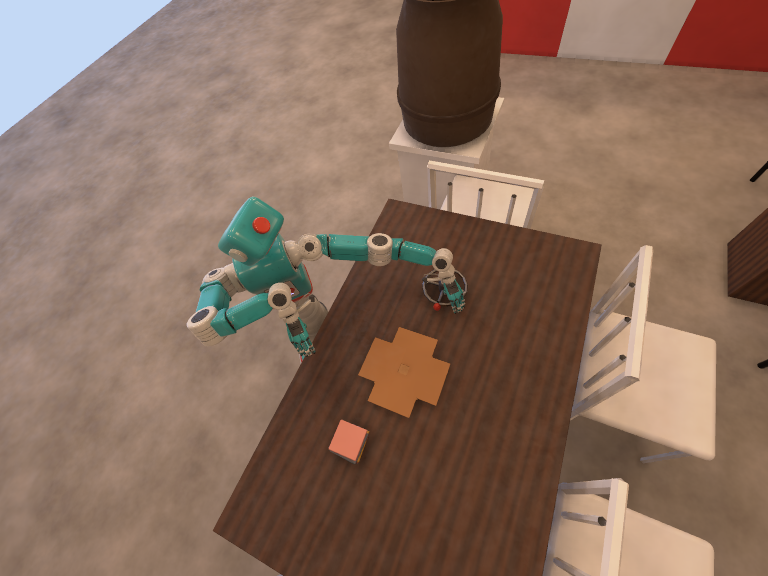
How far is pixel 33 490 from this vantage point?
190.3cm

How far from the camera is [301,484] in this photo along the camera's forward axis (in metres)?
1.056

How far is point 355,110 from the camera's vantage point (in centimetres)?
314.7

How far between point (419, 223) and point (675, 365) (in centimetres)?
110.0

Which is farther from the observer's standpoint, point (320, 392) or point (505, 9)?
point (505, 9)

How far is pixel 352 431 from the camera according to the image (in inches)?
42.17

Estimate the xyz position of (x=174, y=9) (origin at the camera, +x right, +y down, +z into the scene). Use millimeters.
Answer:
(-2823, -3753, 4841)

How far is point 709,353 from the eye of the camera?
4.405ft

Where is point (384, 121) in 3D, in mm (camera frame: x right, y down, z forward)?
(4, -1397, 3014)

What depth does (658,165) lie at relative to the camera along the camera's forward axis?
2.374 m

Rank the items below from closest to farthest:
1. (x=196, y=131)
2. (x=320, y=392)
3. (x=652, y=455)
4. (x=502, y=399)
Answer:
(x=502, y=399) < (x=320, y=392) < (x=652, y=455) < (x=196, y=131)

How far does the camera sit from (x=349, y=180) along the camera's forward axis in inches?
107.22

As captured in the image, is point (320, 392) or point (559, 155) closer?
point (320, 392)

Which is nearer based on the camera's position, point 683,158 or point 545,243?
point 545,243

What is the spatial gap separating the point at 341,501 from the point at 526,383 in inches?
25.44

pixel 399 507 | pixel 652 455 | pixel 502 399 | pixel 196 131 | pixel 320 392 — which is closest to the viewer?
pixel 399 507

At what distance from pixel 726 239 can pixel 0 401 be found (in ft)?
14.475

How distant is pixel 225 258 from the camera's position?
2515mm

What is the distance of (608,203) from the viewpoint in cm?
228.2

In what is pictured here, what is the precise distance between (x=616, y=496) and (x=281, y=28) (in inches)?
199.61

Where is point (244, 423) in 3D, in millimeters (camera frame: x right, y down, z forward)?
(-745, 724, 1919)

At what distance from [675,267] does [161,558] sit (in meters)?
3.007

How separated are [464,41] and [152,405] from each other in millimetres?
2411
